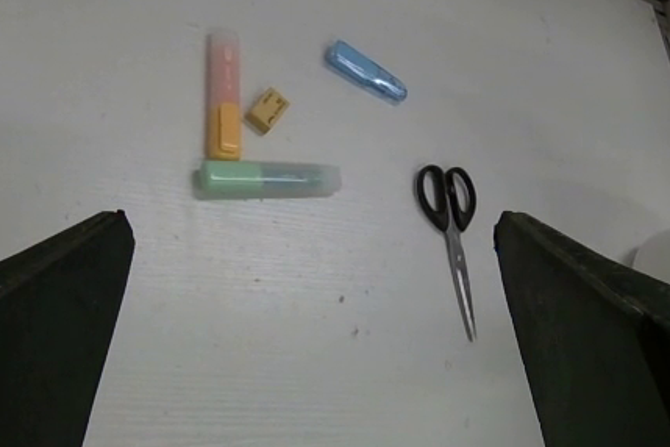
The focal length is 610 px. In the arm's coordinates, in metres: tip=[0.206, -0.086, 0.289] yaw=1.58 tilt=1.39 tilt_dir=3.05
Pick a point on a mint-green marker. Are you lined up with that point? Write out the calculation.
Mint-green marker: at (224, 178)
Spot straight below the gripper: (112, 372)
Error right in the image ~ 0.054 m
Error up in the image ~ 0.136 m
Image right, in the arm's axes = (cos(yaw), sin(yaw)) = (cos(1.58), sin(1.58)) = (-0.009, 1.000)
Image up, in the arm's axes = (-sin(yaw), cos(yaw)) = (-1.000, -0.009)
Move = error right * image right + error up * image up = 0.054 * (-0.009, 1.000) + 0.136 * (-1.000, -0.009) = (-0.136, 0.053) m
New position = tip + move = (0.206, -0.086) + (-0.136, 0.053) = (0.070, -0.033) m
Distance to move = sqrt((-0.136)**2 + 0.053**2) = 0.146 m
Lined up (within 0.02 m)? 0.146 >= 0.02, so no
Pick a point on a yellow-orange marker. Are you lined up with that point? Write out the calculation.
Yellow-orange marker: at (224, 42)
Spot straight below the gripper: (112, 372)
Error right in the image ~ 0.045 m
Error up in the image ~ 0.259 m
Image right, in the arm's axes = (cos(yaw), sin(yaw)) = (cos(1.58), sin(1.58)) = (-0.009, 1.000)
Image up, in the arm's axes = (-sin(yaw), cos(yaw)) = (-1.000, -0.009)
Move = error right * image right + error up * image up = 0.045 * (-0.009, 1.000) + 0.259 * (-1.000, -0.009) = (-0.259, 0.043) m
New position = tip + move = (0.206, -0.086) + (-0.259, 0.043) = (-0.053, -0.043) m
Distance to move = sqrt((-0.259)**2 + 0.043**2) = 0.263 m
Lined up (within 0.02 m)? 0.263 >= 0.02, so no
